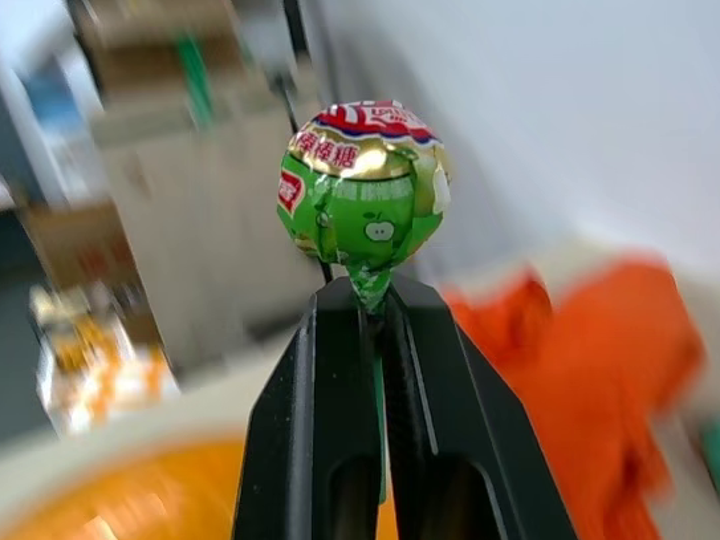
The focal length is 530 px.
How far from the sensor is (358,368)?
0.069 m

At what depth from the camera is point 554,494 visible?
59 millimetres

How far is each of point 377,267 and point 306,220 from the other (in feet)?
0.041

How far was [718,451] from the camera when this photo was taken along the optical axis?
0.367m

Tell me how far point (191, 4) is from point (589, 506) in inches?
37.66

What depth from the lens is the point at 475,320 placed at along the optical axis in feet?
1.658

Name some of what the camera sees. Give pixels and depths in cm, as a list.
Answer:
- candy ball (362, 186): 7.3 cm

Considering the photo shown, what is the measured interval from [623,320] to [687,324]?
2.01 inches

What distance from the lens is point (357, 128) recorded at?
0.079 m

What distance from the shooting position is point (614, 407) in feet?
1.149

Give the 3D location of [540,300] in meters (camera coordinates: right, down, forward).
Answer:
(0.189, 0.032, 0.558)

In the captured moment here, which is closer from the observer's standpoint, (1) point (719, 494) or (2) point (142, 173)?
(1) point (719, 494)

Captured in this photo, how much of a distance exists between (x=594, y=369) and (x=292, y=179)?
360mm

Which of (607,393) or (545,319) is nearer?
(607,393)

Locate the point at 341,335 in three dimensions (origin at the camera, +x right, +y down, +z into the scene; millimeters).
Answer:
(-3, 9, 75)

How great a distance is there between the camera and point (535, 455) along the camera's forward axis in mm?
62

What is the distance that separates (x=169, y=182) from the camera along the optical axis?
35.62 inches

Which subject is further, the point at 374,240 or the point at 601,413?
the point at 601,413
